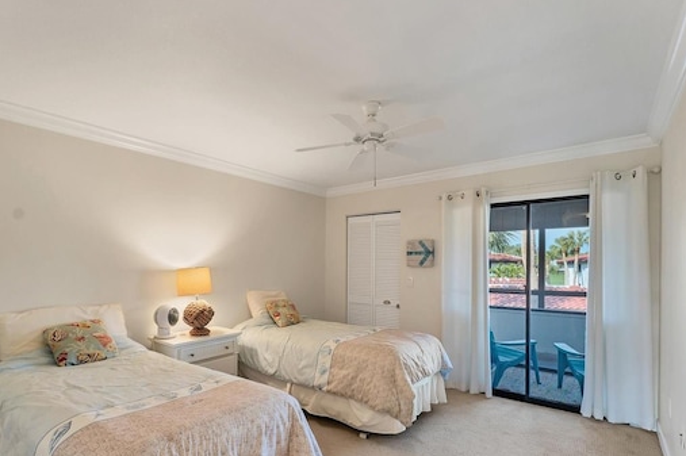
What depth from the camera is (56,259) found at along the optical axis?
9.30ft

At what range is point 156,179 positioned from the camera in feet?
11.8

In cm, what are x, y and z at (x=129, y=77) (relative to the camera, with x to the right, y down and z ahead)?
(-130, -90, 229)

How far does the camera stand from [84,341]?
8.31 feet

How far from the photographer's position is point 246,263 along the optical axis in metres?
4.46

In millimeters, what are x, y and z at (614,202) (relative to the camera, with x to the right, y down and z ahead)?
(2446, -218, 3705)

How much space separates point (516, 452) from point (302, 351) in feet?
6.12

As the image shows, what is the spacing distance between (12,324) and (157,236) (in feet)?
4.43

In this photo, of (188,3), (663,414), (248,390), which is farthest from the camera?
(663,414)

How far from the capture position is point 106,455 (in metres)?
1.36

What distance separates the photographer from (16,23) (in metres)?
1.74

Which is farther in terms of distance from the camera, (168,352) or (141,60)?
(168,352)

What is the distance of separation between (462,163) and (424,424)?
2.73 m

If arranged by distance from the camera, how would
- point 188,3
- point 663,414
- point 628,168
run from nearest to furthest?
point 188,3, point 663,414, point 628,168

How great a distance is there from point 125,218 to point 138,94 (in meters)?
1.29

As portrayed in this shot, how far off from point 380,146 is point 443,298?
1.96 metres

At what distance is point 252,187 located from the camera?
181 inches

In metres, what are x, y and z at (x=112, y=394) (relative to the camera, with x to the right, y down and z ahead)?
(-1.24, 0.89, 1.91)

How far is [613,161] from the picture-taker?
12.5 feet

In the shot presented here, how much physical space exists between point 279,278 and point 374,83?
9.98 ft

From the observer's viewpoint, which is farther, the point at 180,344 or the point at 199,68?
the point at 180,344

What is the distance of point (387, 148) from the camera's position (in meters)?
3.66

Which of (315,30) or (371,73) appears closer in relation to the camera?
(315,30)
